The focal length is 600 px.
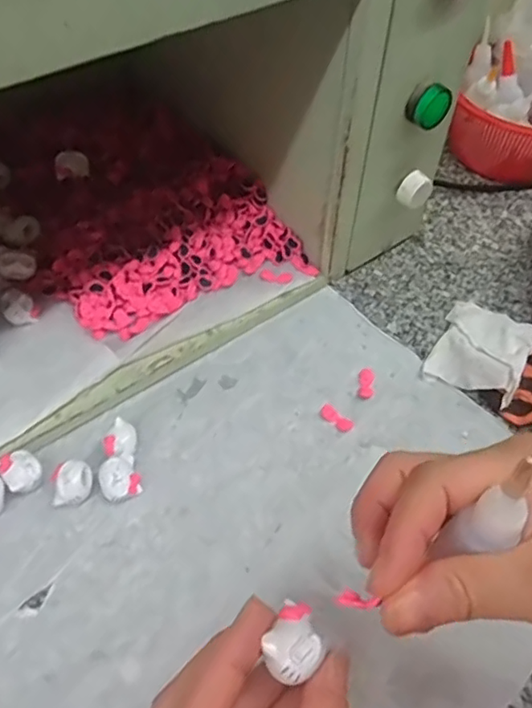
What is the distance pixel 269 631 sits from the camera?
0.21 meters

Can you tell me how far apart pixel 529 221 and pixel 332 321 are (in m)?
0.23

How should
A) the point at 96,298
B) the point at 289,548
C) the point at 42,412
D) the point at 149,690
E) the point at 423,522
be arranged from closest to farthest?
the point at 423,522
the point at 149,690
the point at 289,548
the point at 42,412
the point at 96,298

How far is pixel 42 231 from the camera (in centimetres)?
46.4

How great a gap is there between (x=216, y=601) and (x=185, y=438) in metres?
0.10

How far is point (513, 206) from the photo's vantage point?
553mm

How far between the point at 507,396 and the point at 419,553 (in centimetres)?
24.7

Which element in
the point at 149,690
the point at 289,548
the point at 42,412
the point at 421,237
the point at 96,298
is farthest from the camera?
the point at 421,237

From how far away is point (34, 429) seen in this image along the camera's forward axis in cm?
38.6

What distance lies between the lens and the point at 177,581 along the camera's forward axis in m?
0.34

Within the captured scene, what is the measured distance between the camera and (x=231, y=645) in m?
0.20

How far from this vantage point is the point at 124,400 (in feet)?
1.34

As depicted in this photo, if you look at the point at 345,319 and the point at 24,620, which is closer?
the point at 24,620

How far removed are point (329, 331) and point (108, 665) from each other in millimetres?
264

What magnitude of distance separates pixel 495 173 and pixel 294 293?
0.27 metres

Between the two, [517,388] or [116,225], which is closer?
[517,388]

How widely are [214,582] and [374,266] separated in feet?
0.94

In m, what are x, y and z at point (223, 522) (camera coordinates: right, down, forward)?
(-0.025, 0.102, 0.364)

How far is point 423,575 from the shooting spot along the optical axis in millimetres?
196

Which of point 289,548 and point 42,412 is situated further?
point 42,412

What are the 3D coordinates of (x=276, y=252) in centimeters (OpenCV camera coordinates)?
(0.9, -7.9, 47.0)

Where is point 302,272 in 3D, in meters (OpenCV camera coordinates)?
(0.029, -0.064, 0.469)

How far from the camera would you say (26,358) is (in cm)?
41.2
